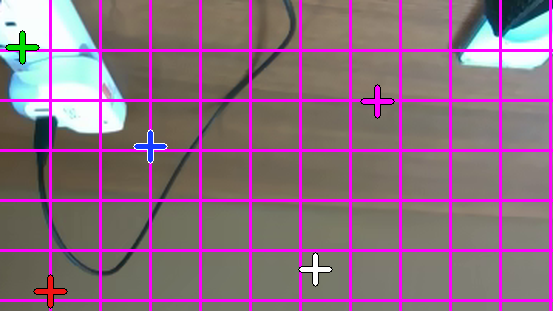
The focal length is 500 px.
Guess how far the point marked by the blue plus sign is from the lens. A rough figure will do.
52 cm
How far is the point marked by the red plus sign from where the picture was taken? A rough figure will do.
56 cm
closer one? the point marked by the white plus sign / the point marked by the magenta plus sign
The point marked by the magenta plus sign
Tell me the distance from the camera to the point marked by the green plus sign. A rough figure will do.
34 cm
